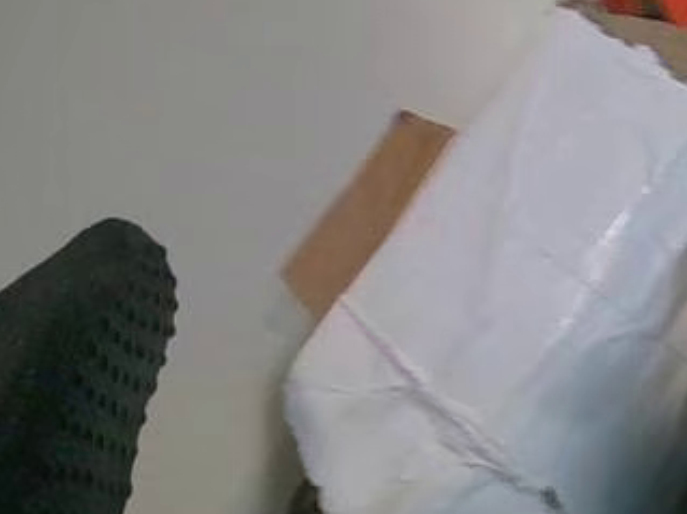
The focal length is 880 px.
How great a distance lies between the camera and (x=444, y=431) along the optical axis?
105mm

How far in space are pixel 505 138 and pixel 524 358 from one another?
3.2 cm

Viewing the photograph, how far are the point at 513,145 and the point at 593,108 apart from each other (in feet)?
0.038

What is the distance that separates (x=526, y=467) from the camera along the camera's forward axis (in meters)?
0.102

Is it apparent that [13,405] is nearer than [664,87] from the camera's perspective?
Yes

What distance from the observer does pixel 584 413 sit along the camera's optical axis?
0.334 ft

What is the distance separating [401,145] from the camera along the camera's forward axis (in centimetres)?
15.9

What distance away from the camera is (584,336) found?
4.07 inches

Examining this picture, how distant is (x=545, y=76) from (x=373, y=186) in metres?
0.046

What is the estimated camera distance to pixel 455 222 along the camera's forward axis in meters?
0.116

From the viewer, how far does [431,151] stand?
15.3 centimetres

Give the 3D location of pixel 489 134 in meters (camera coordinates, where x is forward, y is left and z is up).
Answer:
(0.121, -0.021, 0.017)

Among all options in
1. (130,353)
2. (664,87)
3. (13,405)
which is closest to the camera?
(13,405)

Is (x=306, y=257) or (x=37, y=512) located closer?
(x=37, y=512)

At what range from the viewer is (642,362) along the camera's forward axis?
0.342 feet

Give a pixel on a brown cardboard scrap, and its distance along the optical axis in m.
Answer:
[365,203], 0.157 m

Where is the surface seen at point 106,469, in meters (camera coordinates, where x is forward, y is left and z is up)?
(0.083, 0.022, -0.020)

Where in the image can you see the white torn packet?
[539,321]

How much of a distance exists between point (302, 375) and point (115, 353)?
4.2cm
